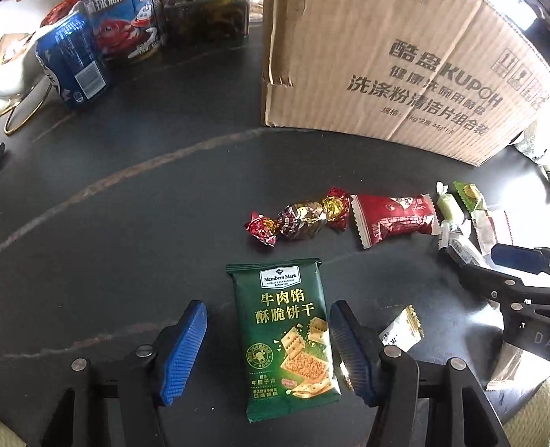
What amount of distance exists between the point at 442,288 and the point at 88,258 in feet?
0.83

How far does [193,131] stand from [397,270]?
17.9 cm

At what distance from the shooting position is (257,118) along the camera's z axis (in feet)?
0.59

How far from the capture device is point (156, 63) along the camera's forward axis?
0.695ft

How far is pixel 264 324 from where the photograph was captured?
0.12 meters

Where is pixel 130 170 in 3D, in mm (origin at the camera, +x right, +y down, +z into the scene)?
(-108, -42, 155)

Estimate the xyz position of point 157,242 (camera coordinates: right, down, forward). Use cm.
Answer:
(-7.3, 1.1, 13.7)

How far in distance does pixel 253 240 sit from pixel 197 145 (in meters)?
0.09

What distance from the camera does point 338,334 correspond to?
0.09 meters

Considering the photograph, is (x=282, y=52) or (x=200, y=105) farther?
(x=200, y=105)

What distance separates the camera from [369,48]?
9.9cm

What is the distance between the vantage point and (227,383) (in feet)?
0.36

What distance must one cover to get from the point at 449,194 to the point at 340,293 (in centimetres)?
12.7

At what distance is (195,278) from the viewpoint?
0.13 m

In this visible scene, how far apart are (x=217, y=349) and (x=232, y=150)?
13.2 cm

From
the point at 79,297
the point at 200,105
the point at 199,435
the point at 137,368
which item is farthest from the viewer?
the point at 200,105

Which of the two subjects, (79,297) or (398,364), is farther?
(79,297)

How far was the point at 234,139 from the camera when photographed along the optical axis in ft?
0.56

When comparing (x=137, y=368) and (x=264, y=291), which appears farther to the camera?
(x=264, y=291)

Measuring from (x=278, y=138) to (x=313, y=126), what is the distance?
0.03 meters

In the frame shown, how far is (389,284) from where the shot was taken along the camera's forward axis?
0.453 feet

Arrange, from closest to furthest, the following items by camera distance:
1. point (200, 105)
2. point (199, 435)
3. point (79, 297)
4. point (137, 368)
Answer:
point (137, 368) < point (199, 435) < point (79, 297) < point (200, 105)

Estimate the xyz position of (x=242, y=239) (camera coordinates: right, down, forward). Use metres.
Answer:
(-0.020, 0.009, 0.142)
